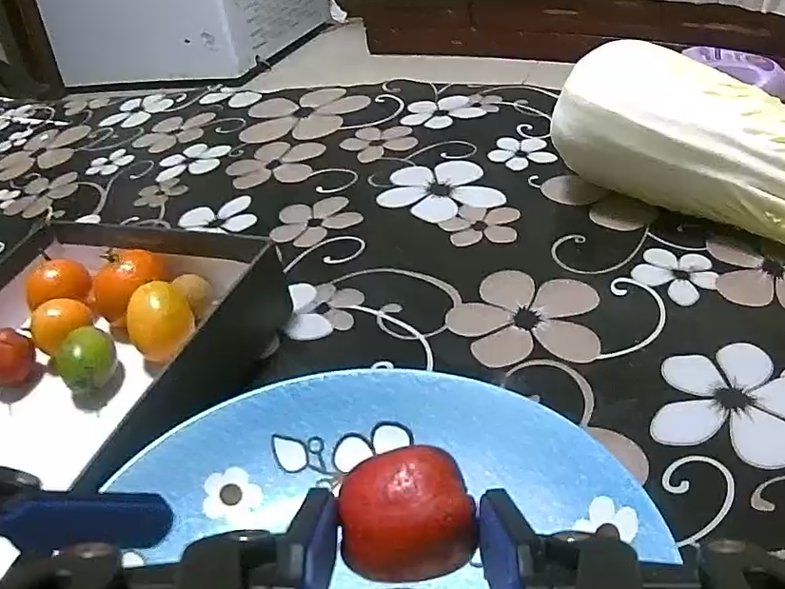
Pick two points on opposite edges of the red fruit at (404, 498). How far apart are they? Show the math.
Physical span ≈ 2.8 cm
Endpoints: (398, 448), (416, 581)
Apparent span = √((416 − 398)² + (581 − 448)²) = 134 px
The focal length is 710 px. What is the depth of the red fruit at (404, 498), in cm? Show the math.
Depth = focal length × physical span / apparent span = 710 × 2.8 / 134 = 14.8 cm
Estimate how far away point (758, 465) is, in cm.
24.3
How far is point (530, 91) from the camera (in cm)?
51.5
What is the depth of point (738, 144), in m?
0.313
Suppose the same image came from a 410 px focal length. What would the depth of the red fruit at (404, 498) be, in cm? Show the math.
Depth = focal length × physical span / apparent span = 410 × 2.8 / 134 = 8.6 cm
